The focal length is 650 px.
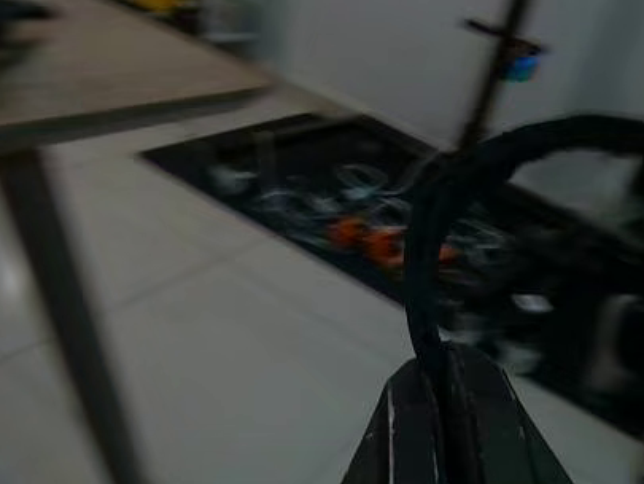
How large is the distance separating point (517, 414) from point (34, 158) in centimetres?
46.6

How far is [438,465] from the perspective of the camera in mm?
77

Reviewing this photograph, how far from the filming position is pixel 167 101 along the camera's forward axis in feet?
1.41

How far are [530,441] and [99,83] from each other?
397mm

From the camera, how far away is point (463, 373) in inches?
3.51

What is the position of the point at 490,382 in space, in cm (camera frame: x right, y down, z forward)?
(2.3, 1.9, 8.7)

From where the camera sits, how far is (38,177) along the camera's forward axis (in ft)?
1.61

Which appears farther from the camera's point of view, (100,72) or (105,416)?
(105,416)

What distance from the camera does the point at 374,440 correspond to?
82 mm

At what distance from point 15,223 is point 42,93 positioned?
145 mm

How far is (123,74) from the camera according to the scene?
0.44 meters

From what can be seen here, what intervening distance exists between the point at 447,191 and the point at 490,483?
0.04 m

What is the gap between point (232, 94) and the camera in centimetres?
47.6

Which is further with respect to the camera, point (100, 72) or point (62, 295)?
point (62, 295)

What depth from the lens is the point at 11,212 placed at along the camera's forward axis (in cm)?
49.7

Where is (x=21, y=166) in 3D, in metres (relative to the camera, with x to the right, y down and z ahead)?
(-0.208, -0.052, 0.481)

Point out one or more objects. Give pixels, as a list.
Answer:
- thin black cable [515,144]
